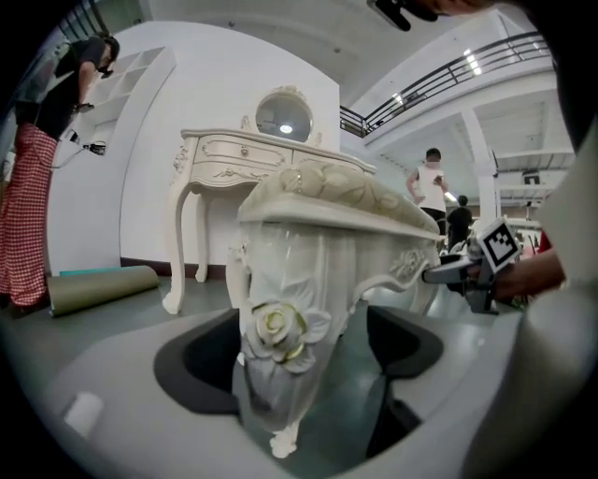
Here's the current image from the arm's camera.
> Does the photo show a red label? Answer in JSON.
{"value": false}
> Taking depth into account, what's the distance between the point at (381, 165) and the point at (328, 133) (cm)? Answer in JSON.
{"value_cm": 332.8}
